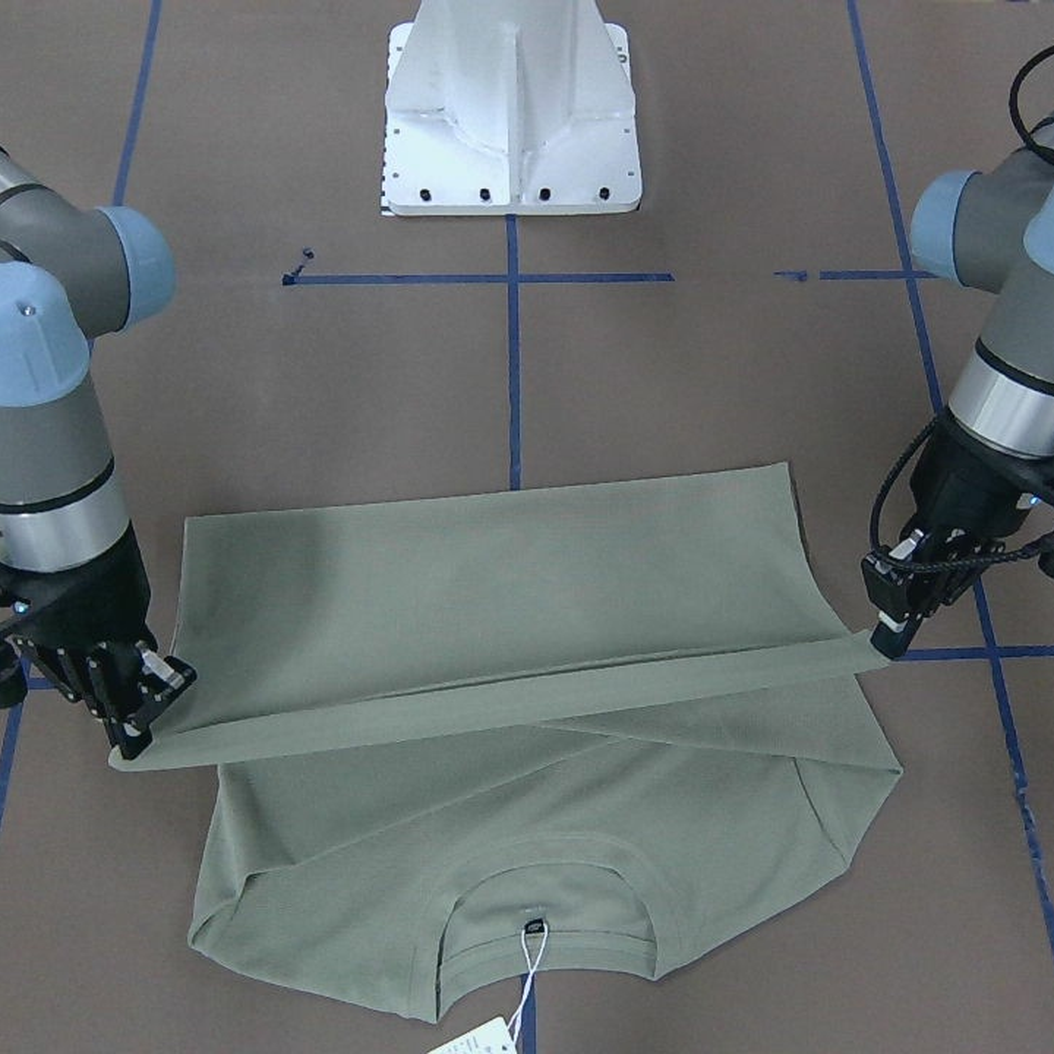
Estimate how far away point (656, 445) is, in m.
0.923
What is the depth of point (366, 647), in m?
0.811
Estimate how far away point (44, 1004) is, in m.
0.715
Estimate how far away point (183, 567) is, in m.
0.840
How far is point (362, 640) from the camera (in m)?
0.818
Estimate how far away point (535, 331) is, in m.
0.972
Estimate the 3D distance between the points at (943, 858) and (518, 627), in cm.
37.9
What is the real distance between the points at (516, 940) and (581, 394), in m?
0.480
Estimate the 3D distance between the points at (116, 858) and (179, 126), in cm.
74.2
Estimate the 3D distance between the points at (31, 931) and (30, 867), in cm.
4.6
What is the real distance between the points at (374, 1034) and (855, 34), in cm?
113.5
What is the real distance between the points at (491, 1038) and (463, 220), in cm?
74.3
